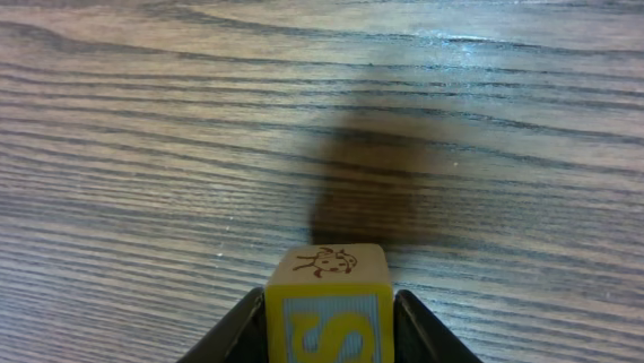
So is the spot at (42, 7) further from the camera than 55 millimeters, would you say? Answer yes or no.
yes
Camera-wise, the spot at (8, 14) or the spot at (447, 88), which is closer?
the spot at (447, 88)
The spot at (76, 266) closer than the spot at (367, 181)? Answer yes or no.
no
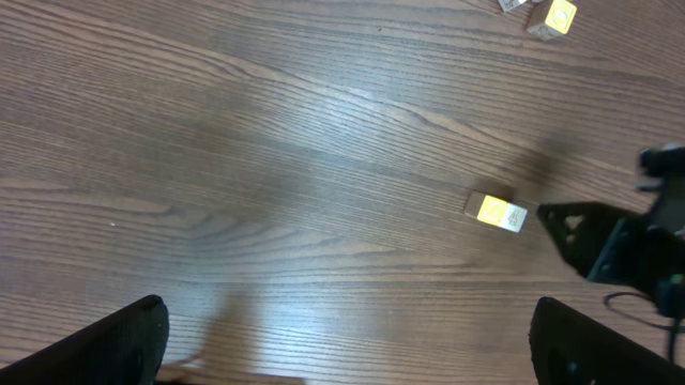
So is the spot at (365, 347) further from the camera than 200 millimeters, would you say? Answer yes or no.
yes
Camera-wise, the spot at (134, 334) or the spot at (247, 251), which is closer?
the spot at (134, 334)
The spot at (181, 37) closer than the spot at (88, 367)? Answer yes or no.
no
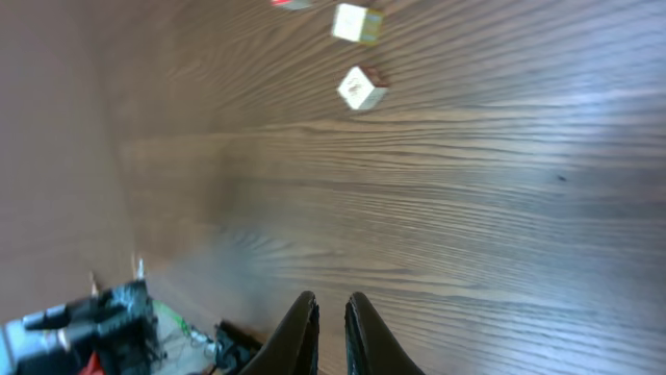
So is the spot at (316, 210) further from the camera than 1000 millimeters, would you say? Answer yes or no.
no
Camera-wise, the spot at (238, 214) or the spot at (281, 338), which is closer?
the spot at (281, 338)
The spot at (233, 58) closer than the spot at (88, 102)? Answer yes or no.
yes
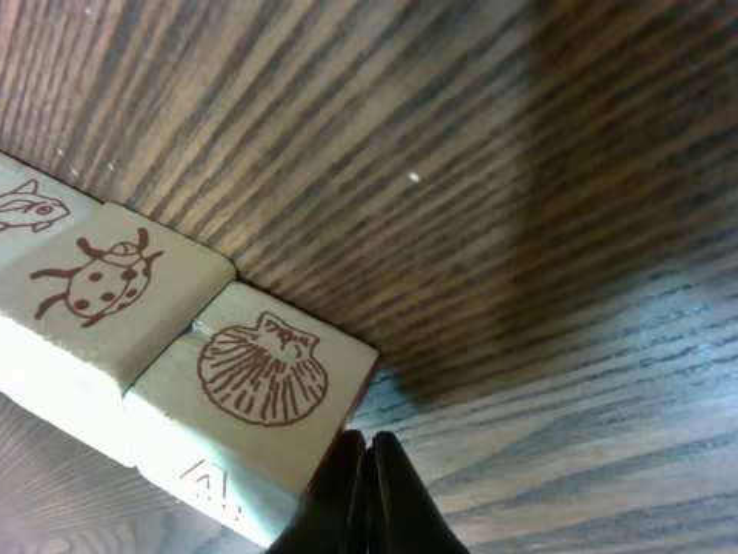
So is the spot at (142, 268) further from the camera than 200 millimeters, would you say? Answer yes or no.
no
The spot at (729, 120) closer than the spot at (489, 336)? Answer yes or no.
yes
